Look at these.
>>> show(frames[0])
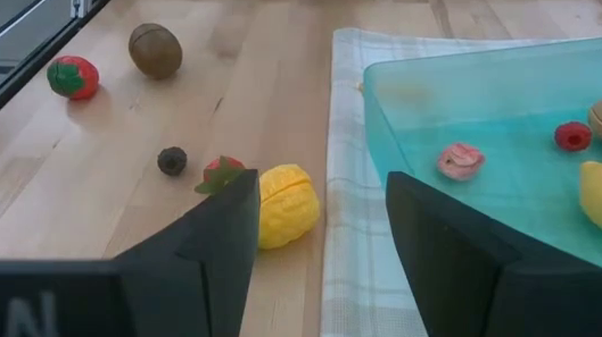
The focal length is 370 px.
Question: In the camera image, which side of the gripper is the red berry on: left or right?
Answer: Right

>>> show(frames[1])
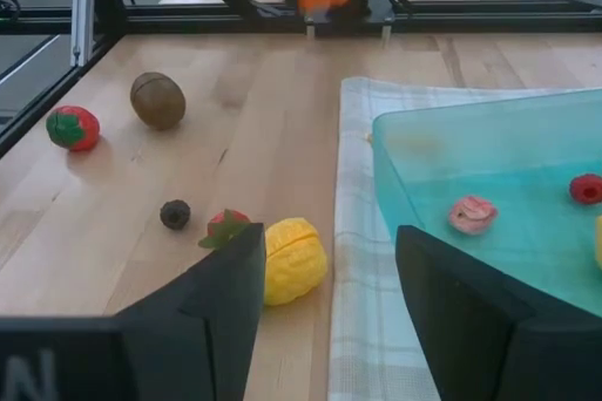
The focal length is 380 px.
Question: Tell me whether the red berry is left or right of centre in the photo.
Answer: Right

